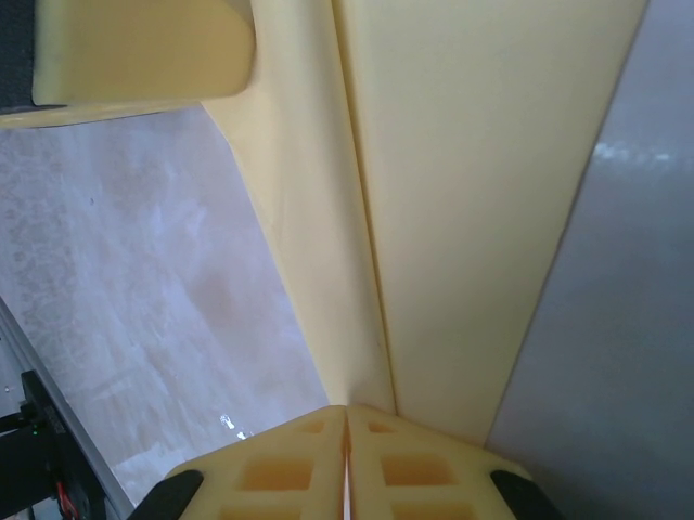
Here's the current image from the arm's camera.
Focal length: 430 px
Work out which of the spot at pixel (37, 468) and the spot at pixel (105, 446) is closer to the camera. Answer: the spot at pixel (105, 446)
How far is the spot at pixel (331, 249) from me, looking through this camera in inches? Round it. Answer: 3 in
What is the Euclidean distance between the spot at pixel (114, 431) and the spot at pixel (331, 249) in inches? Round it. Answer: 9 in
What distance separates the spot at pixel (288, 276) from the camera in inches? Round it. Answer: 4 in
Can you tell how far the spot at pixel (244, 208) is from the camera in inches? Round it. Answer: 4 in
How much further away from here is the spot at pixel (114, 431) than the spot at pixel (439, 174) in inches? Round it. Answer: 7 in
